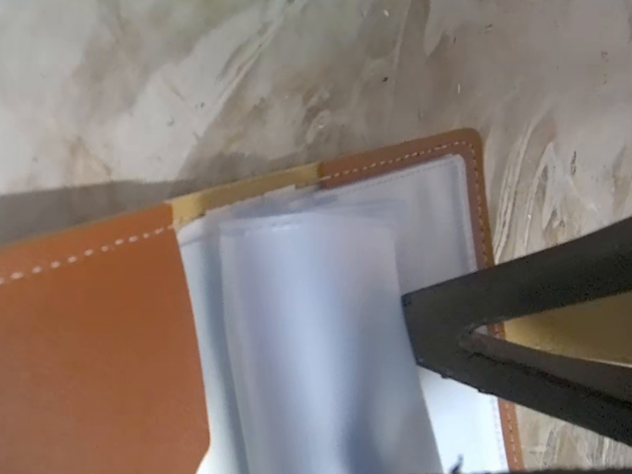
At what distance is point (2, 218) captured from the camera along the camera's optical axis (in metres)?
0.076

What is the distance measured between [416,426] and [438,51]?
0.102 metres

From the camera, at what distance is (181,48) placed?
0.346 feet

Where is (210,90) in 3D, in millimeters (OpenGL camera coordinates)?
(-21, 26, -111)

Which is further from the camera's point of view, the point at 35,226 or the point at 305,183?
the point at 305,183

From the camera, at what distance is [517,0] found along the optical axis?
22.5 centimetres

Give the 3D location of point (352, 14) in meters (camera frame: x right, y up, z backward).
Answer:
(0.006, 0.049, -0.149)

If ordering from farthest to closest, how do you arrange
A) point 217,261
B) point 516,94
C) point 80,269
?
1. point 516,94
2. point 217,261
3. point 80,269

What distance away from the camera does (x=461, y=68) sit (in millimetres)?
193

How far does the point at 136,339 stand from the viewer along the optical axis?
0.086m

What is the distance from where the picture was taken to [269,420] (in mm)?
104

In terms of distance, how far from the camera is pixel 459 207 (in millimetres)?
163

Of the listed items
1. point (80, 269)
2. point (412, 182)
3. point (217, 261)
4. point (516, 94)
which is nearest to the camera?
point (80, 269)

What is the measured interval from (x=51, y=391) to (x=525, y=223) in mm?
190

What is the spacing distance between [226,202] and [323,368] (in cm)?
3.4

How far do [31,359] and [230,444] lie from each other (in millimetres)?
44

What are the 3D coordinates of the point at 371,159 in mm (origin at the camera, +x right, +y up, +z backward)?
(10, 15, -137)

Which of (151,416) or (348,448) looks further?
(348,448)

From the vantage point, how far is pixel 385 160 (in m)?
0.141

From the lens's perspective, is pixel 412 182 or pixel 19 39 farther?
pixel 412 182

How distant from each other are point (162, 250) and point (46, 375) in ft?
0.089

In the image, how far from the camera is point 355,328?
0.115 meters

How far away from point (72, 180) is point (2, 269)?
21 mm
